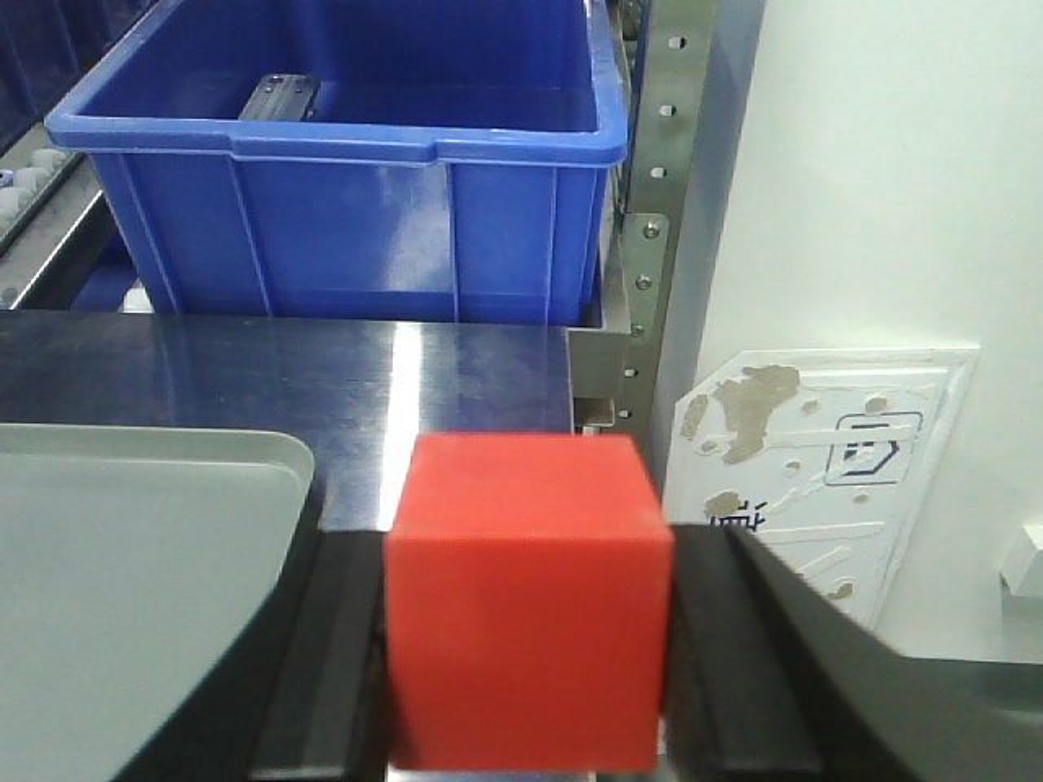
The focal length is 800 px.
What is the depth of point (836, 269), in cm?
77.6
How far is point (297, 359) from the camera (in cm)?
52.0
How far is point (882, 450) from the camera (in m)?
0.898
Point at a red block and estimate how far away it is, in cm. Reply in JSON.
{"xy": [530, 549], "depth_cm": 8.7}
